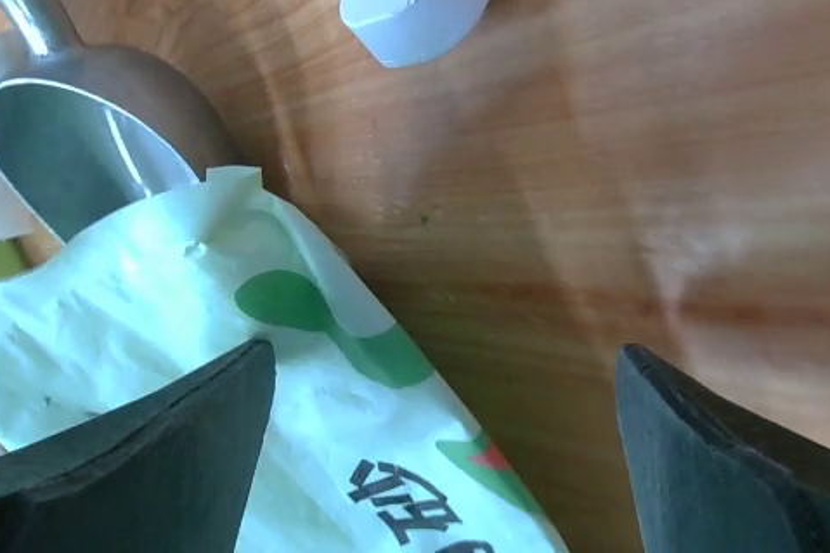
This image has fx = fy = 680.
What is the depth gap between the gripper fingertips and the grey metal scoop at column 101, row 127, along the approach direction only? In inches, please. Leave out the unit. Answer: 4.9
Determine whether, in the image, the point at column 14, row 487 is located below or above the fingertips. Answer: below
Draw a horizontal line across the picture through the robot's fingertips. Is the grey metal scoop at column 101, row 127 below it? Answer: no
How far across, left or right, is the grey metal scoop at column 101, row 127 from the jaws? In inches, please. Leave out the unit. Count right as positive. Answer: -5.3
